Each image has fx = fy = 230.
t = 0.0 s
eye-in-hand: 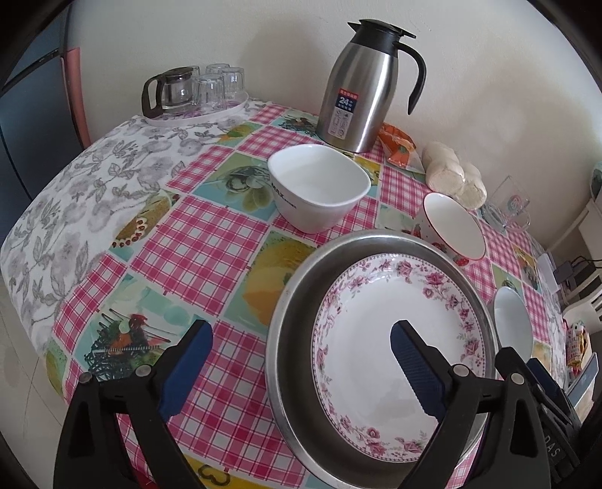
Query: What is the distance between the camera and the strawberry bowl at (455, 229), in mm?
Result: 288
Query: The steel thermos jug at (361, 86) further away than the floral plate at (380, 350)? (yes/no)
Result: Yes.
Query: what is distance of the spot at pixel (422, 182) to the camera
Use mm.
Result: 401
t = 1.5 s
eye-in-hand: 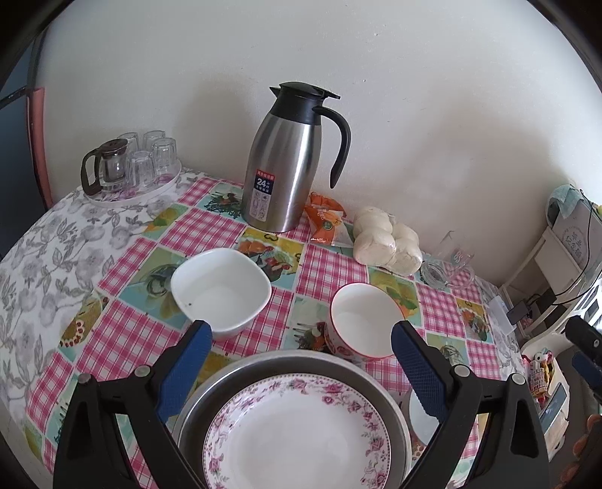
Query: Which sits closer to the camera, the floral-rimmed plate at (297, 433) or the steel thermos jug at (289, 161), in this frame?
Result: floral-rimmed plate
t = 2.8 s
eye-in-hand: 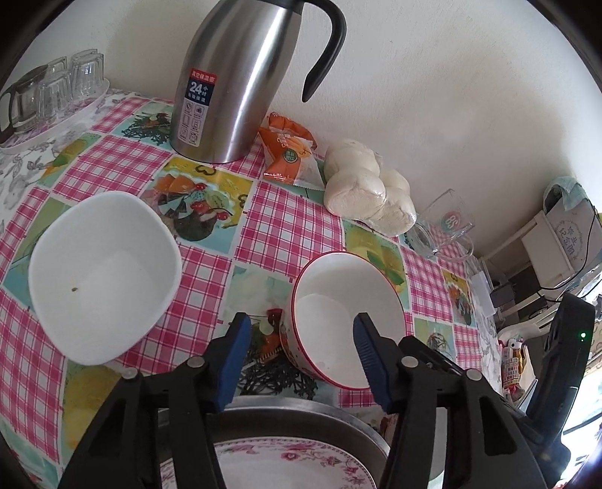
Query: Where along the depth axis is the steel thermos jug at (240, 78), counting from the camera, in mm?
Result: 180
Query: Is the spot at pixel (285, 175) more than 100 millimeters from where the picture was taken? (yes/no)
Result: Yes.
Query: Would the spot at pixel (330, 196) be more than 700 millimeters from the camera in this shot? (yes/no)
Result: No.
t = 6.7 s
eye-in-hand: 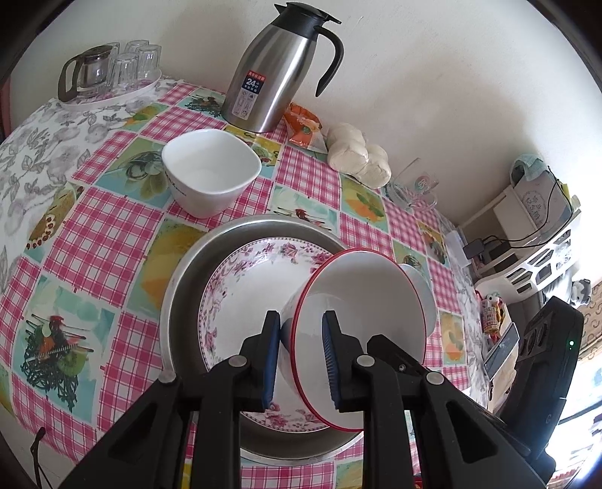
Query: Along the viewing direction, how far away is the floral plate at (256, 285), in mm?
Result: 216
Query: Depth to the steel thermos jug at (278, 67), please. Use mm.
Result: 288
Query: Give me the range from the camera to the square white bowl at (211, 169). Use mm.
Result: 290
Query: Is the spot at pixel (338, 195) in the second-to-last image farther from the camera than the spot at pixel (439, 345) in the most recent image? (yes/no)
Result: No.
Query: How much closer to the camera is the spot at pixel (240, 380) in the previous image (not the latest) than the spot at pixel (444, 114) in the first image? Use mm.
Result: 227
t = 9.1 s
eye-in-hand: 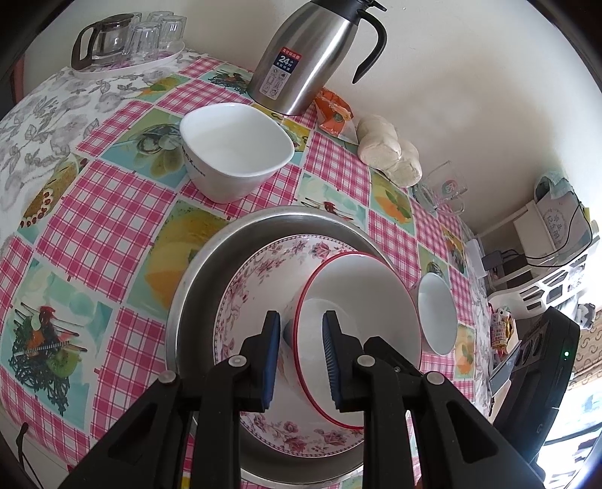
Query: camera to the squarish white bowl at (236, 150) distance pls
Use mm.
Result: 257
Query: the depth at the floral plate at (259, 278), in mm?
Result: 172
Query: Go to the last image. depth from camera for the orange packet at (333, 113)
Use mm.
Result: 359
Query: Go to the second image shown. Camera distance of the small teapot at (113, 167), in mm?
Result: 370
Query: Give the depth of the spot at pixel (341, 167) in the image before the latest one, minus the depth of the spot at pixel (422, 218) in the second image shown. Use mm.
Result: -95
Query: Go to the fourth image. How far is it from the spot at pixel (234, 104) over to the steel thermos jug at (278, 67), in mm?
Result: 110
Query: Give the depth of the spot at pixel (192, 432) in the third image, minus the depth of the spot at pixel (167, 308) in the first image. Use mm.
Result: -148
